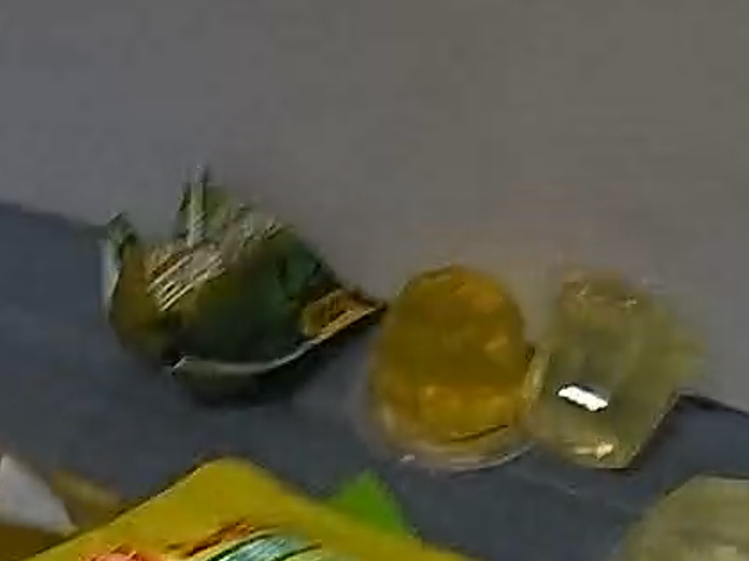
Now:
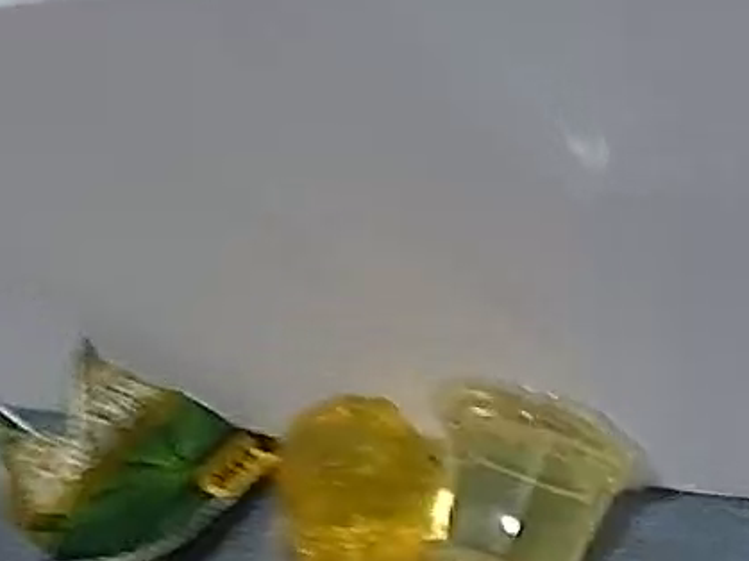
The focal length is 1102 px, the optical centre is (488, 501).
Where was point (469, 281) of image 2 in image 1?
[599, 184]
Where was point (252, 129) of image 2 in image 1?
[444, 11]
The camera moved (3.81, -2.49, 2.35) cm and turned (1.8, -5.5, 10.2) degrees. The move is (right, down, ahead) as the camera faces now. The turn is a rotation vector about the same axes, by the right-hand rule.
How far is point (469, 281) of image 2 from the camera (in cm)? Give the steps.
Match in image 1: (599, 184)
Lens distortion: too large to triangulate
Depth by eye ~ 20.9 cm
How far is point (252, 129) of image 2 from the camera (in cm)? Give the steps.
Match in image 1: (444, 11)
Lens distortion: too large to triangulate
Depth by eye ~ 19.5 cm
